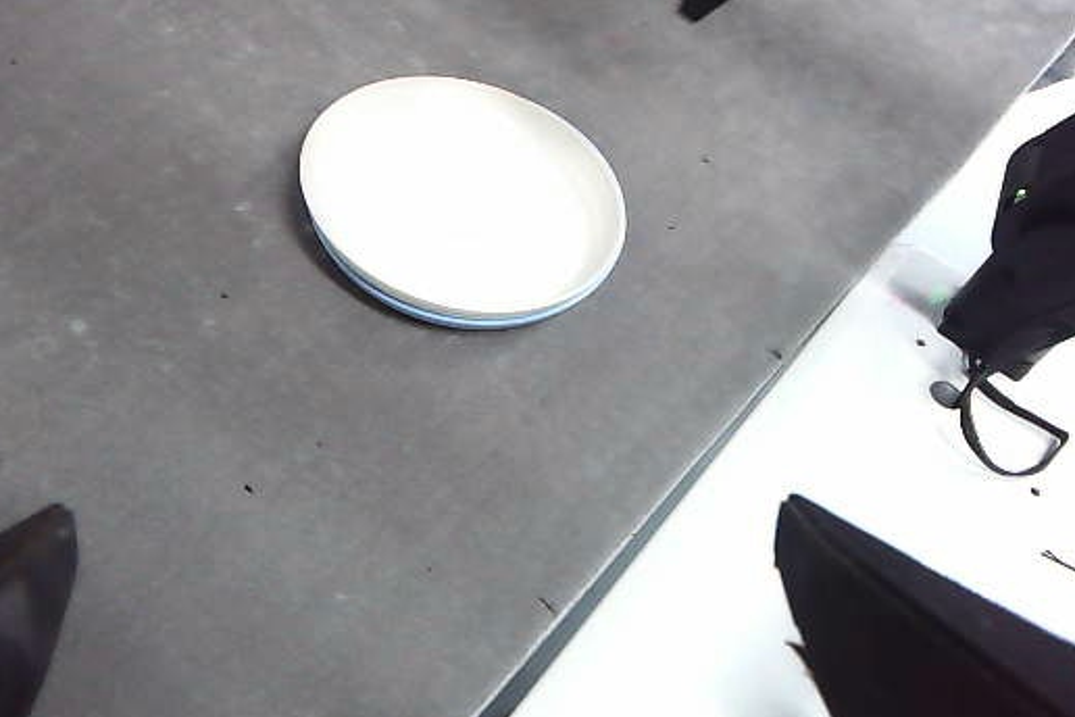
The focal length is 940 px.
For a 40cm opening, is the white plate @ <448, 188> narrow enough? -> yes
